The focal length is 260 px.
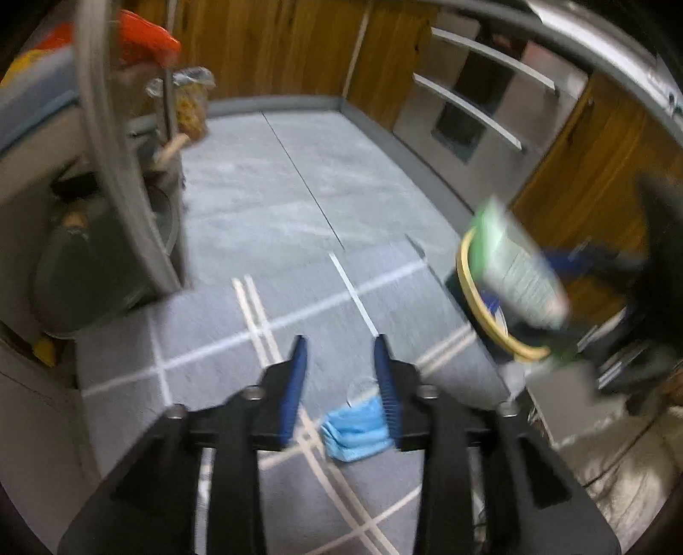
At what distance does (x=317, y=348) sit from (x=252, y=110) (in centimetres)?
127.1

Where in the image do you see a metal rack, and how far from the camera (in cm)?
(128, 192), 15.3 cm

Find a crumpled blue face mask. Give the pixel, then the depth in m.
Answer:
(357, 431), 0.223 m

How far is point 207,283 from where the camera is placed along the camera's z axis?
1.767ft

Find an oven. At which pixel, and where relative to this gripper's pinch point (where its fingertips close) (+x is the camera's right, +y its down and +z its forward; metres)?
(483, 111), offset (0.435, -0.543, 0.452)

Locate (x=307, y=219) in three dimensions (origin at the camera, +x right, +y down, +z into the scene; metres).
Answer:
(-0.088, -0.169, 0.719)

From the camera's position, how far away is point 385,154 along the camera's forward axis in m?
1.07

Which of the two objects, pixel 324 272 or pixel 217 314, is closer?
pixel 217 314

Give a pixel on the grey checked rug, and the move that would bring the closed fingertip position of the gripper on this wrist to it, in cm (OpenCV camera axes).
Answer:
(214,342), offset (-13.4, 3.2, 12.4)

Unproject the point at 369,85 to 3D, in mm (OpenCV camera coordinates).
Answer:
(142, -921, 990)

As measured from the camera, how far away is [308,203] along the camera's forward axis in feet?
2.49

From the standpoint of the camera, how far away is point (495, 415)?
0.06 metres

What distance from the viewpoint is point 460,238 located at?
32.89 inches

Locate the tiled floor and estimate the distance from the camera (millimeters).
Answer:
(299, 179), 817 millimeters

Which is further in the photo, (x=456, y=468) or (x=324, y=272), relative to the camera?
(x=324, y=272)

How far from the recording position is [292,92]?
1063 mm

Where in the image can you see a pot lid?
(86,265)

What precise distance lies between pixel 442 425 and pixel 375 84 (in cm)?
129.5

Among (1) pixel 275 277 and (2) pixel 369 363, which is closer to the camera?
(2) pixel 369 363

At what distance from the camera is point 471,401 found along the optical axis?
0.901 ft

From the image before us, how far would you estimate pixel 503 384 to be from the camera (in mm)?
294

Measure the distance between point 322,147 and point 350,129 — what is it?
0.30m

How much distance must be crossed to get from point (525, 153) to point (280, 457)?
825mm
